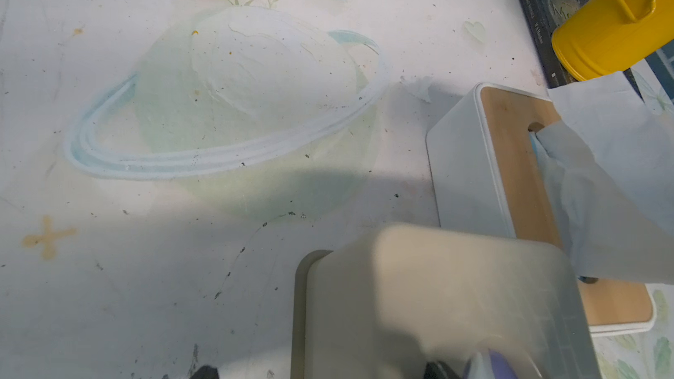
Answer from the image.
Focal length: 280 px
* **planar fingertip move to the wooden lid at x=506, y=166:** right 12.9 centimeters, then up 2.4 centimeters
* **forward distance from the fingertips along the gripper's axis to the wooden lid at x=506, y=166:** 12.4 centimeters
